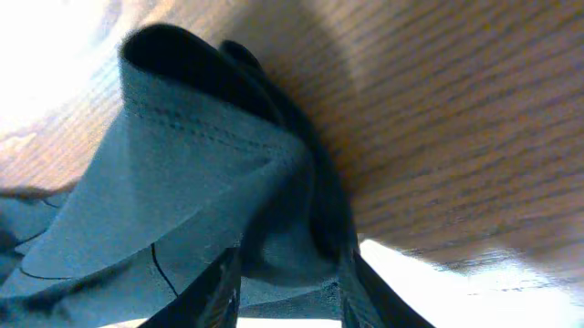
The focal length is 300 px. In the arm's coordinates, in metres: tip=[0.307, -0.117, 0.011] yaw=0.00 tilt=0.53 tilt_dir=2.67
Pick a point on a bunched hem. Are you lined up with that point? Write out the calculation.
Bunched hem: pixel (211, 128)
Spot straight below the gripper: (299, 259)
Offset right in the image ≈ -0.014 m
Offset up in the image ≈ 0.046 m
Image right, in the arm's axes = (cos(yaw), sin(yaw)) = (cos(0.00), sin(0.00)) = (1.000, 0.000)
Image up, in the arm's axes = (-sin(yaw), cos(yaw)) = (0.000, 1.000)
Move = offset right × image right + offset up × image up = -0.014 × (1.000, 0.000) + 0.046 × (0.000, 1.000) = (-0.014, 0.046) m
New position = tip + move = (0.307, -0.117) + (-0.014, 0.046) = (0.293, -0.071) m
Length of the move = √((-0.014)² + 0.046²) = 0.048 m
Lined up (within 0.02 m)? 0.048 ≥ 0.02, so no
